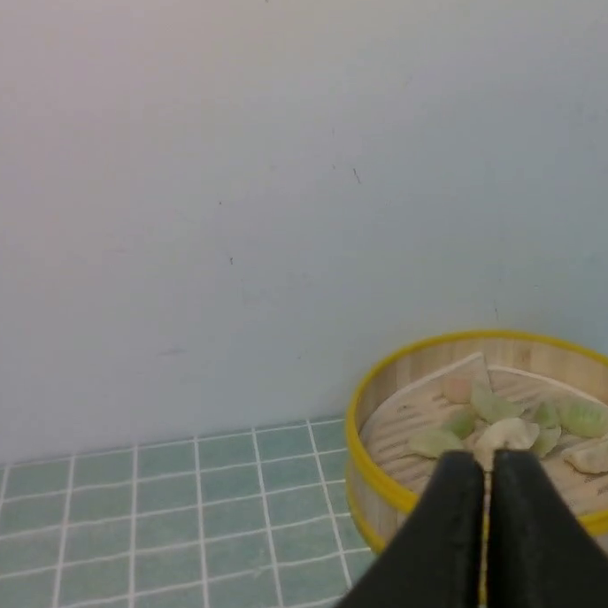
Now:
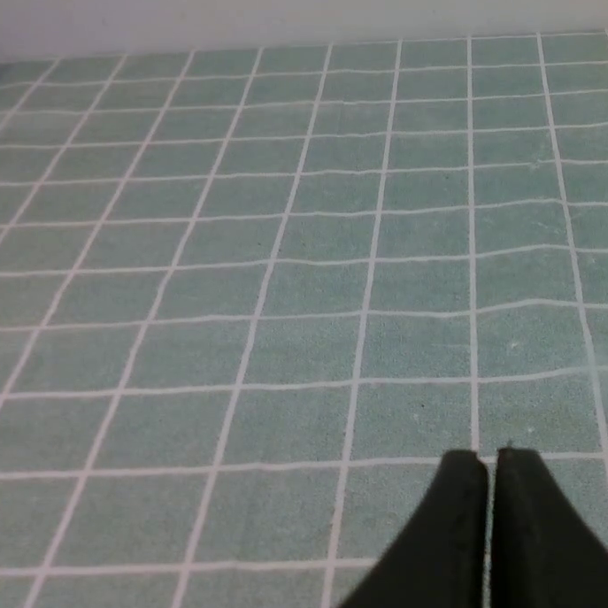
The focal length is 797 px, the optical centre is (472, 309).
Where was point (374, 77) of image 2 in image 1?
[115, 490]
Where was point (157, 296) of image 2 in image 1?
out of view
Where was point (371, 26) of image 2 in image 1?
[109, 437]
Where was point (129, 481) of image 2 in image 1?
out of view
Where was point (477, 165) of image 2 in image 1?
[210, 578]
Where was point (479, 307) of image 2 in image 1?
out of view
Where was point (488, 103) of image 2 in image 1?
[216, 509]
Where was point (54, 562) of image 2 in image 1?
out of view
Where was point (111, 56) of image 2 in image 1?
out of view
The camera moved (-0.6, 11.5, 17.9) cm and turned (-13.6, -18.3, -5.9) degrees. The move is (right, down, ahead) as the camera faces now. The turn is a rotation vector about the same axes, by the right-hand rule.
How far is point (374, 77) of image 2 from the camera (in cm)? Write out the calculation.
Same point in image 1: (115, 490)
Lens distortion: small
Corrected for the turn = (115, 490) rotated by (13.6, 18.3, 5.9) degrees = (390, 268)
Disparity in y = 268 - 77 = 191 px
Pixels from centre = 268 - 309 = -41 px
Depth = (focal length * move down - pixels from centre * move ahead) / disparity = (797 * 11.5 - (-41) * 17.9) / 191 = (9165.5 - (-733.9)) / 191 = 9899.4 / 191 = 51.8 cm
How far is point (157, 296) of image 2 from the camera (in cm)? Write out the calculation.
Same point in image 1: out of view, so can't triangulate
Depth by eye: about 36.3 cm
